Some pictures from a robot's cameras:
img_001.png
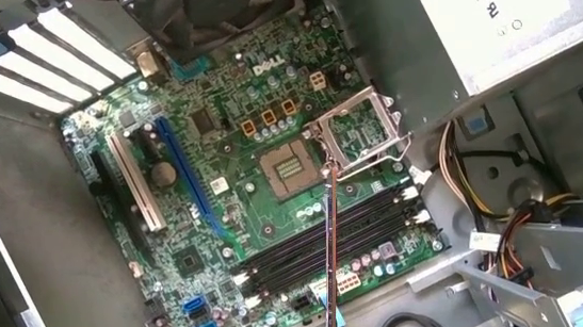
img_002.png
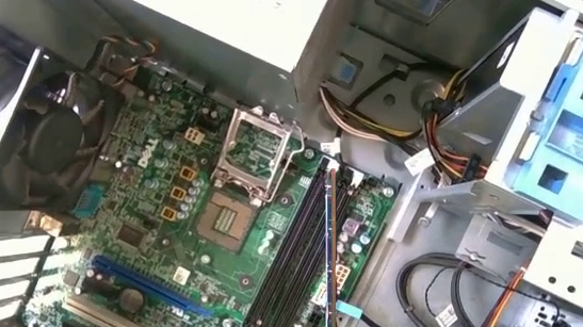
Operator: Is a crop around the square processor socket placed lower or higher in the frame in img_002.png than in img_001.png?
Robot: lower
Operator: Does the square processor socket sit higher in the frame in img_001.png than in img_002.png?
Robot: yes
